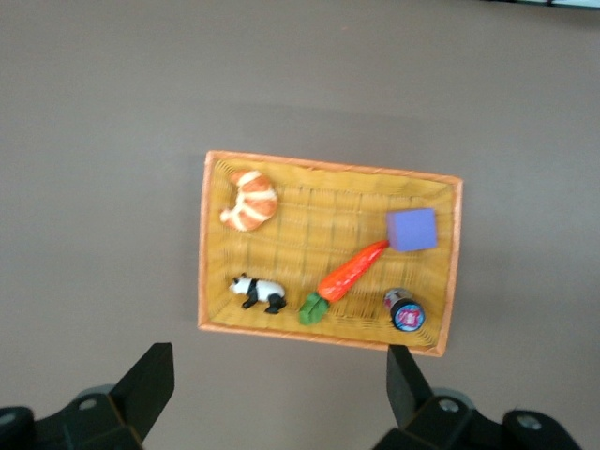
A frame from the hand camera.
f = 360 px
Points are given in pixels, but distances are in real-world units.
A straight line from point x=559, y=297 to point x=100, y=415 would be 72.5 centimetres long.
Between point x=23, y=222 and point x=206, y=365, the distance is 41.1 centimetres.
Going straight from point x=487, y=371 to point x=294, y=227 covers 42.3 centimetres.
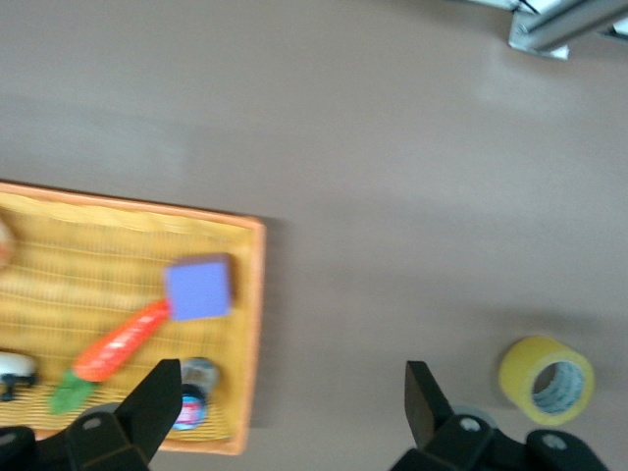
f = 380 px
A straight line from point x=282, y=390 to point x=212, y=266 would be 21.3 centimetres long.
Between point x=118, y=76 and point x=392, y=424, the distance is 57.6 centimetres.
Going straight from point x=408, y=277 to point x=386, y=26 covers 31.9 centimetres.
